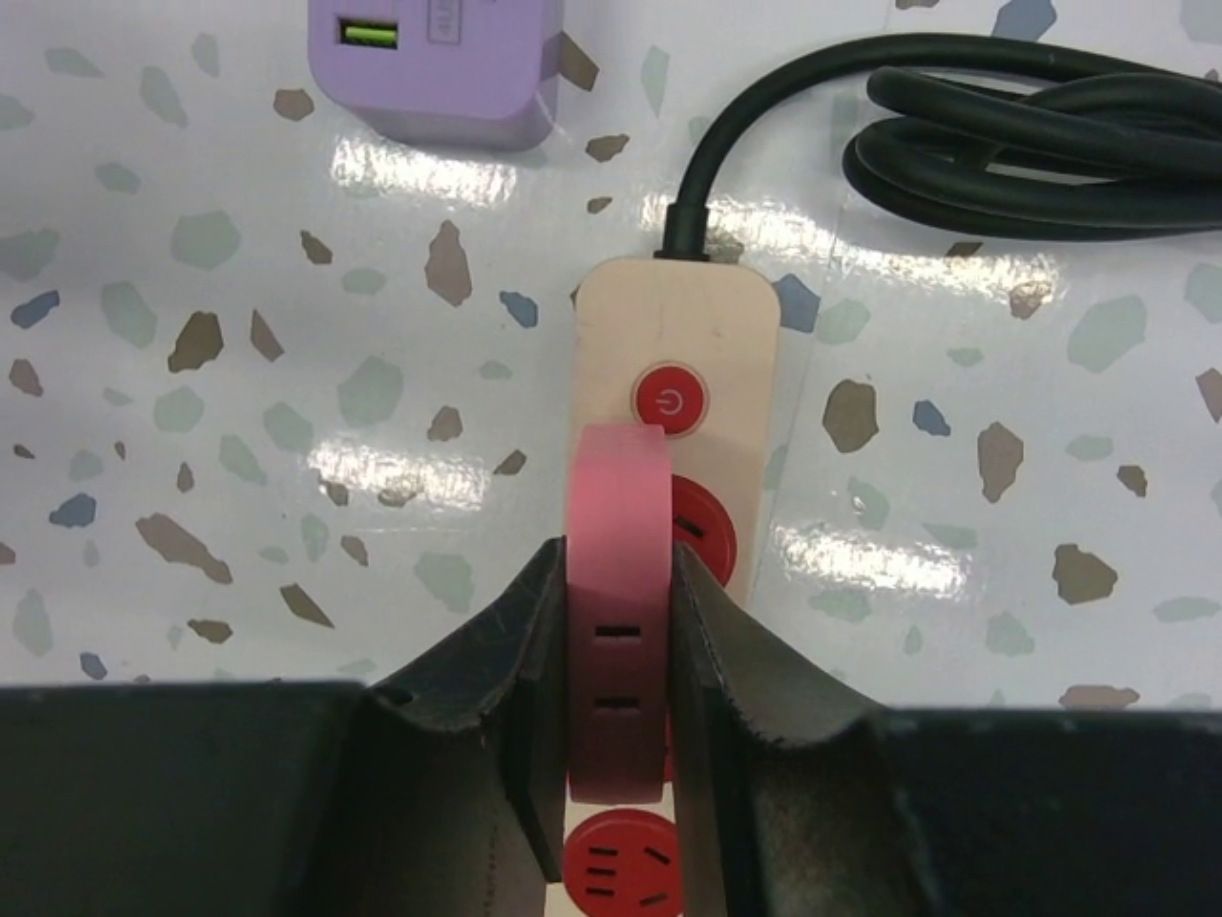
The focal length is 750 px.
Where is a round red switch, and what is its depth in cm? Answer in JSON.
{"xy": [669, 400], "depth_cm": 16.8}
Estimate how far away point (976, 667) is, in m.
0.21
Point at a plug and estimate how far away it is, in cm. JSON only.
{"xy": [434, 71], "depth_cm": 15.5}
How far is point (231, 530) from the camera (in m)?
0.21
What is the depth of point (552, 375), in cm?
19.9
